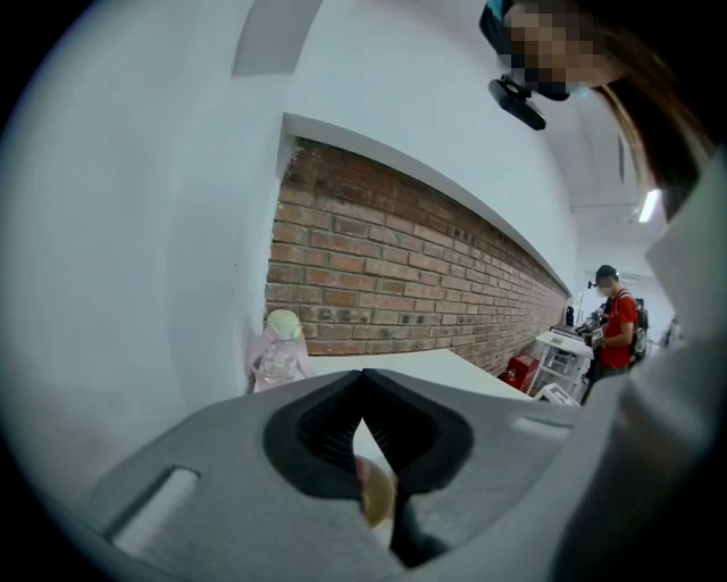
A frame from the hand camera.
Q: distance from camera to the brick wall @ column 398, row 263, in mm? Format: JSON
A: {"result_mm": 613}
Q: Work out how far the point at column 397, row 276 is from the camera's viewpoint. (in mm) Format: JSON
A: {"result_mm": 619}
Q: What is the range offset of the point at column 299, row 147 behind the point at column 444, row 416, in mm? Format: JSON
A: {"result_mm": 370}
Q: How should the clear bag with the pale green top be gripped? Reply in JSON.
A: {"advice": "Grip it gently and lift slowly, since the clear plastic looks thin and could slip or tear."}
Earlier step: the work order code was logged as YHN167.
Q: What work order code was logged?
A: The logged work order code was YHN167.
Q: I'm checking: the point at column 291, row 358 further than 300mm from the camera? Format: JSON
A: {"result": true}
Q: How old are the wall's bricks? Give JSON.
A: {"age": null, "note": "The photo can't show how old the bricks are."}
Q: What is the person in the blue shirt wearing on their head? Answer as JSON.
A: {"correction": "The shirt is red, not blue", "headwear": "a dark cap"}
